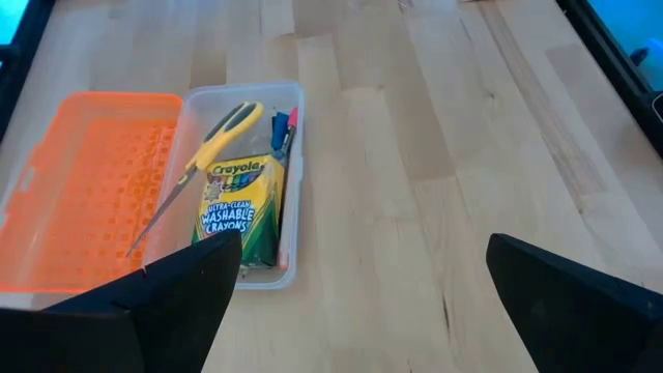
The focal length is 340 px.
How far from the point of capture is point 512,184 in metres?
0.32

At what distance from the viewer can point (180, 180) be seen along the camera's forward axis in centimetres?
31.6

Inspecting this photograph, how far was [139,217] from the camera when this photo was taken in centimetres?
33.9

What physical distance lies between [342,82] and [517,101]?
193 millimetres

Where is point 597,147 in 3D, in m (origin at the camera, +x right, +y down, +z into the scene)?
(0.254, -0.041, 0.321)

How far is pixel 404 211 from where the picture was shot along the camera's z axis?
31.5cm

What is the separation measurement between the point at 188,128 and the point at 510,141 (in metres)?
0.34

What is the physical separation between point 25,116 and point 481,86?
1.865 feet

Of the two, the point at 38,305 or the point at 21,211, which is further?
the point at 21,211

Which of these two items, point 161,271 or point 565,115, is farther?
point 565,115

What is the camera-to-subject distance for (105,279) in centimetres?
31.5

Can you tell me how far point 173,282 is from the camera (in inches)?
2.76

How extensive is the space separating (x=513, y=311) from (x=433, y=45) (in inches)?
15.01

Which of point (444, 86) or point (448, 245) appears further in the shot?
point (444, 86)

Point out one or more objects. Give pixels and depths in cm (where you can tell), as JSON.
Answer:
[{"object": "green-and-yellow cardboard crayon box", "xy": [240, 207], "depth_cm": 29.0}, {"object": "orange grid-patterned plastic lid", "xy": [88, 192], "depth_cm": 35.6}, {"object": "clear plastic case", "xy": [290, 223]}, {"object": "red-tipped pencil", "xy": [291, 122], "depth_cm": 35.3}]

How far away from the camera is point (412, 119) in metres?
0.36

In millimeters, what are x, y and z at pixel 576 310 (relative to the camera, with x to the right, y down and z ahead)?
(53, 26, 72)

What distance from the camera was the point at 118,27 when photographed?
494mm
